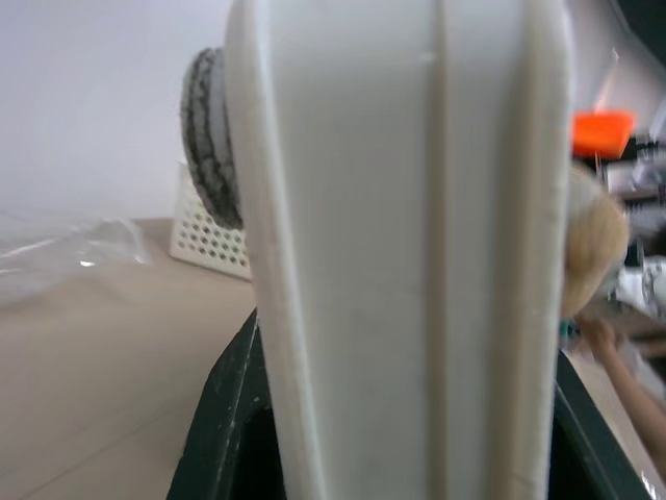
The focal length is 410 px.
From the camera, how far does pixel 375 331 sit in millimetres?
59

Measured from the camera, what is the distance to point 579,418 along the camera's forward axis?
65 millimetres

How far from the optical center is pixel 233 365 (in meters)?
0.069

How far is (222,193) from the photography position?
0.064 m

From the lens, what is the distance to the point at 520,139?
0.057m

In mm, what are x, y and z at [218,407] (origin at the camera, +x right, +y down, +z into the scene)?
(-18, 24, 63)

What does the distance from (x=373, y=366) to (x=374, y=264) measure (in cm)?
1.5

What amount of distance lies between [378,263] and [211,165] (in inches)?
1.15

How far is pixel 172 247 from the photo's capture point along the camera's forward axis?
58.6cm

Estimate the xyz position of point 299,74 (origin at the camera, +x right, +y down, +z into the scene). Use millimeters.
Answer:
(-5, -25, 57)

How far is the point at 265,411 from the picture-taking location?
0.203ft

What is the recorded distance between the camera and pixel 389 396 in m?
0.060

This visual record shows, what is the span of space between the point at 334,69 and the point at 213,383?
0.052 meters

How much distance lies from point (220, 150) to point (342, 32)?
24 millimetres

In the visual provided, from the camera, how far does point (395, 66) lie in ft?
0.185

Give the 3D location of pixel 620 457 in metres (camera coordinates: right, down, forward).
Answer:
(0.043, 0.031, 0.061)
